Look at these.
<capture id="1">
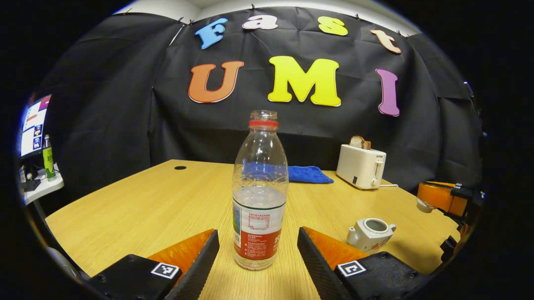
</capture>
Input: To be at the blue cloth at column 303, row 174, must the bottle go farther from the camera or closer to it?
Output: Farther.
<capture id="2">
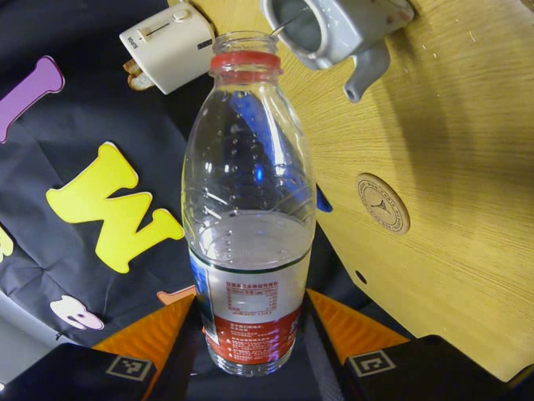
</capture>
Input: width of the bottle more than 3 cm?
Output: Yep.
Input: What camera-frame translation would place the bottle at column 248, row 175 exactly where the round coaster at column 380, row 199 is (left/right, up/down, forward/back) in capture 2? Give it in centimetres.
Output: 16.9 cm to the right; 1.9 cm down; 21.1 cm forward.
